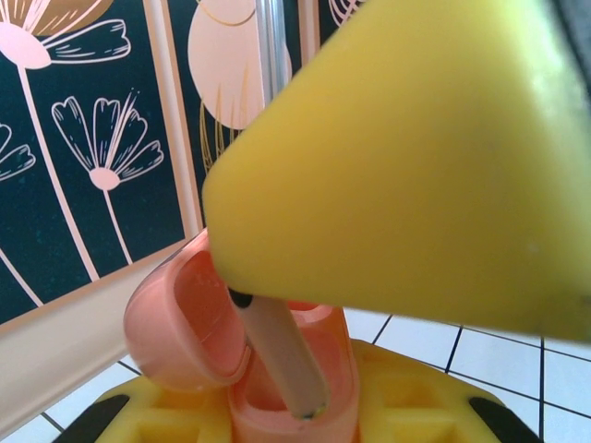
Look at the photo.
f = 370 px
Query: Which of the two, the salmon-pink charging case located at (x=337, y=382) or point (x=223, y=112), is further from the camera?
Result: point (x=223, y=112)
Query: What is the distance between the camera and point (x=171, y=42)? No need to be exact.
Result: 56 cm
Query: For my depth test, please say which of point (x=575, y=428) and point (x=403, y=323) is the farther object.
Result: point (x=403, y=323)
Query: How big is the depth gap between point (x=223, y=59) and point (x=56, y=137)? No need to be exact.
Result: 21 cm
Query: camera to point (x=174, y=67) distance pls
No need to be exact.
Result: 57 cm
